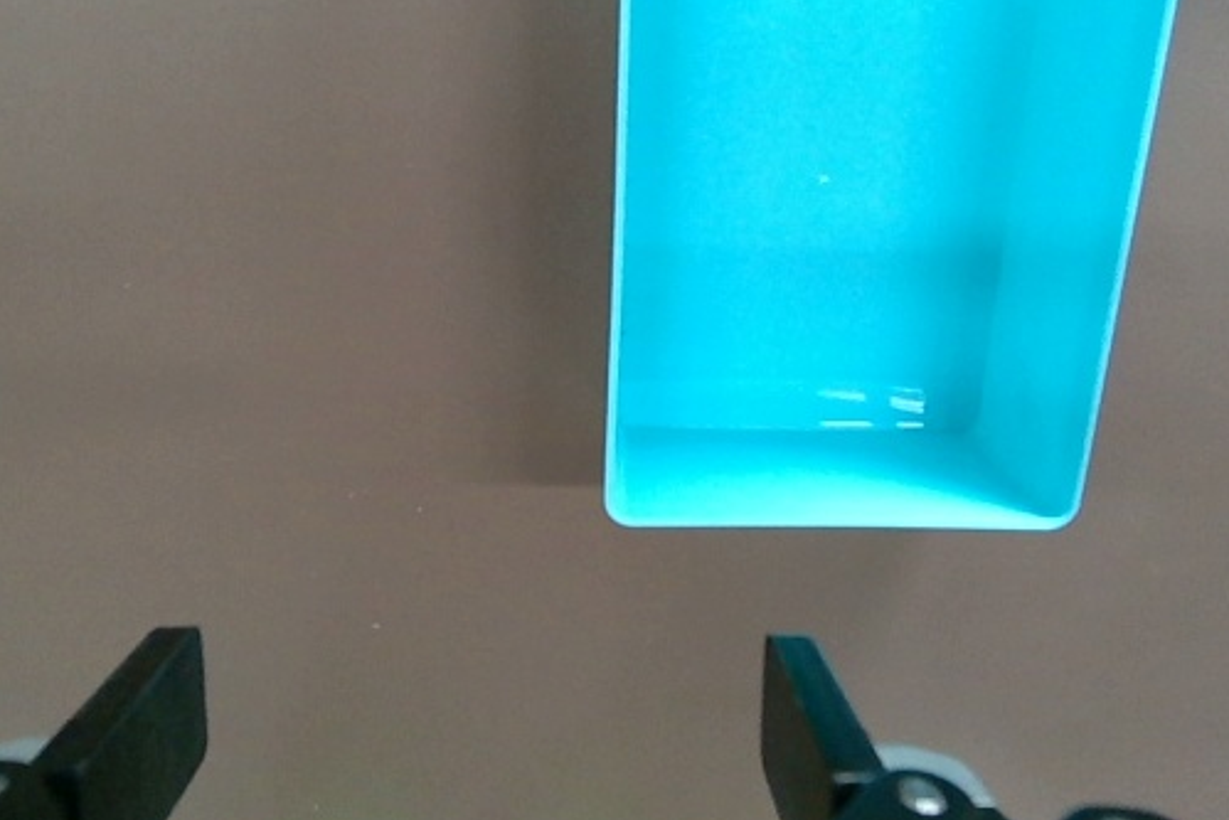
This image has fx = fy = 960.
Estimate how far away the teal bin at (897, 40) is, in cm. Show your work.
Real span ≈ 25.6 cm
Edge pixels: (615, 173), (1140, 191)
Span in pixels = √((1140 - 615)² + (191 - 173)²) = 525 px
Depth = focal length · real span / span in pixels = 960 · 25.6 / 525 = 46.8 cm
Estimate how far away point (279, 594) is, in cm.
61.2
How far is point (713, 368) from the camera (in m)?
0.566
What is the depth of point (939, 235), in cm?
54.5
